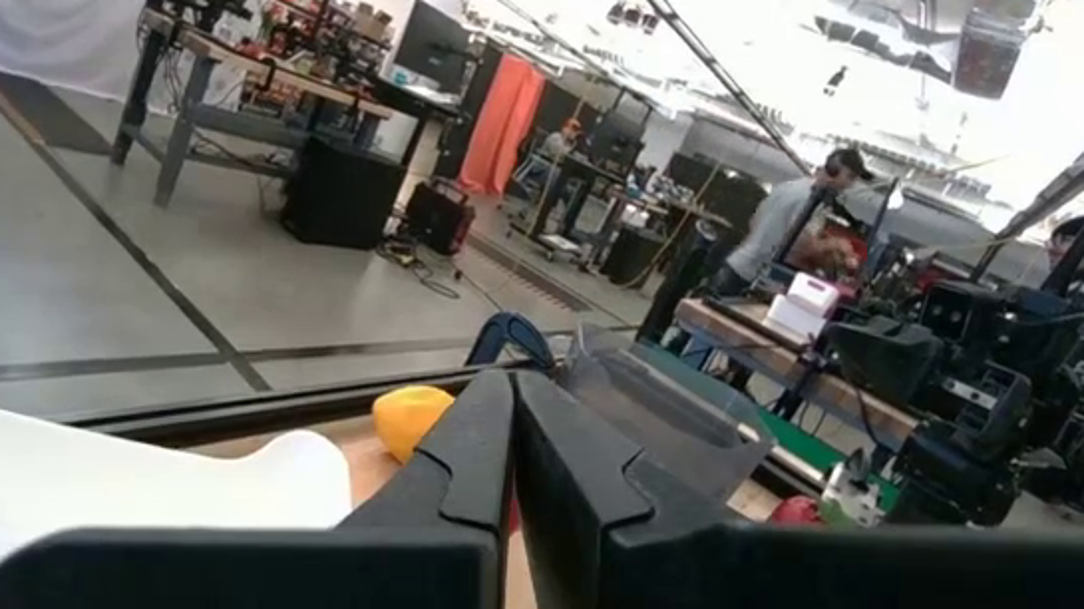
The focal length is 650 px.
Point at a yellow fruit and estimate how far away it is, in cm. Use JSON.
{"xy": [410, 406], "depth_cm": 43.3}
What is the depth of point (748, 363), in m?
1.667
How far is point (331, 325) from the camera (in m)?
2.808
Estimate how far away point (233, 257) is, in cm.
305.5
